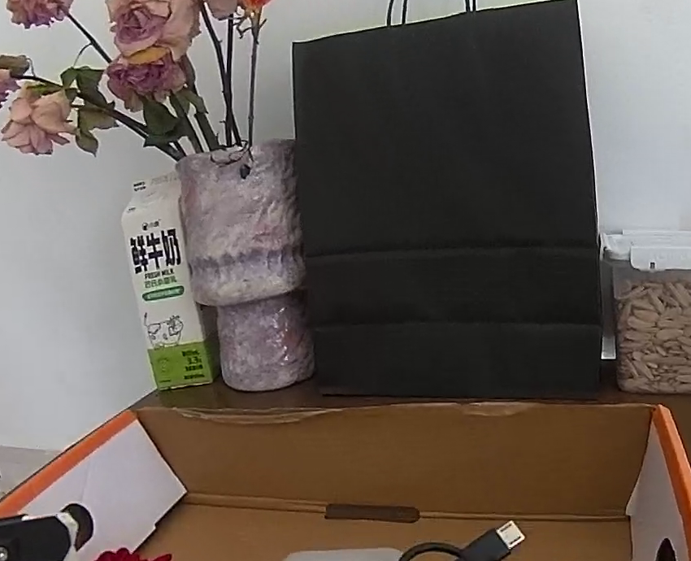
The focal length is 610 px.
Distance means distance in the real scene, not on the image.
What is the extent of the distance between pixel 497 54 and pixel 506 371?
26.2cm

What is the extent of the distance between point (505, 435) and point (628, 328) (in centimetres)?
20.7

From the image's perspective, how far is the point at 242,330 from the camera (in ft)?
1.936

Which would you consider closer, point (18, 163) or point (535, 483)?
point (535, 483)

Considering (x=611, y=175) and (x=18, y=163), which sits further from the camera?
(x=18, y=163)

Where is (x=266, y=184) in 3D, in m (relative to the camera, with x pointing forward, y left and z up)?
(0.555, 0.074, 0.091)

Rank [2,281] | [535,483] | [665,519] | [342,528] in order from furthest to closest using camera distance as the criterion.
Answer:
[2,281] > [342,528] > [535,483] > [665,519]

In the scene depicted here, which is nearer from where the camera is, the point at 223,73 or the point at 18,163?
the point at 223,73

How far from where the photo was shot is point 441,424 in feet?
1.017

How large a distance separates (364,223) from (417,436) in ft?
0.792

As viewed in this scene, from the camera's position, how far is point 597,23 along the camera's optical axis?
0.499m

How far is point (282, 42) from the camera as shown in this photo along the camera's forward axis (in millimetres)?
621

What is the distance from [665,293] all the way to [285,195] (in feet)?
1.130

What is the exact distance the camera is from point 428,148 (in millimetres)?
485

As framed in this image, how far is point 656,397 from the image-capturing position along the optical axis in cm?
43.7

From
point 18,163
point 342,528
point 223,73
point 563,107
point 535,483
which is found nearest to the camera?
point 535,483

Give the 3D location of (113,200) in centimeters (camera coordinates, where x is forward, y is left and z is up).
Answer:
(76.5, 30.9, 12.0)

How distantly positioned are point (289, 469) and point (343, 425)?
5.0 centimetres

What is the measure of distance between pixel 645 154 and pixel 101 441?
0.503m

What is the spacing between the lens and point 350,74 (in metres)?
0.506

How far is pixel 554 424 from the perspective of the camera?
0.943ft

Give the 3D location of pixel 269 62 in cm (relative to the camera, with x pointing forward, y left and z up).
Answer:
(63.1, 8.8, 24.2)

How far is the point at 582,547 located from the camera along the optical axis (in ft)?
0.876
